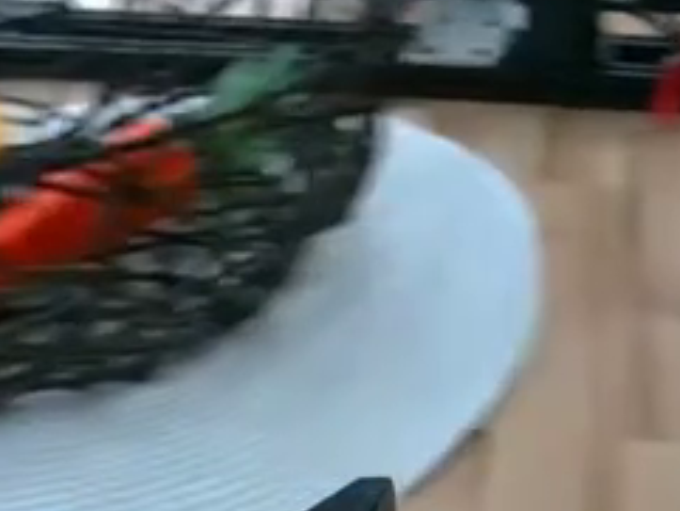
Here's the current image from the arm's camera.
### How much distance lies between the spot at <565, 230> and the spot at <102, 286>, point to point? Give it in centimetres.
20.3

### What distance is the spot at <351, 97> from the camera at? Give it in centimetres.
33.3

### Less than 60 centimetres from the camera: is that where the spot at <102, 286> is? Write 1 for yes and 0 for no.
1

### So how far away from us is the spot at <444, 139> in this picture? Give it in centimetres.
48.9

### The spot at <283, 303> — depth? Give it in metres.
0.376

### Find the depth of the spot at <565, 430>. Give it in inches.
11.9

